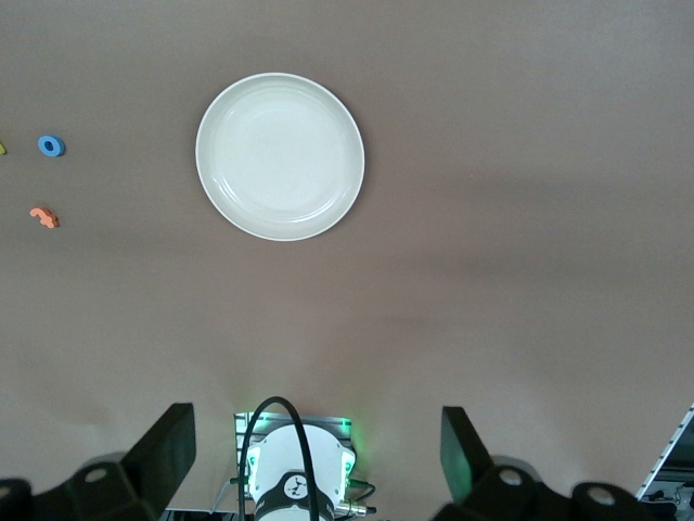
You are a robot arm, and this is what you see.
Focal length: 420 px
viewer distance to point (x=183, y=110) (mm):
492
d(the beige plate at pixel (x=281, y=156), point (x=508, y=124)) (mm):
277
point (x=582, y=496)/the beige plate at pixel (x=281, y=156) farther from lens:
beige plate at pixel (x=281, y=156)
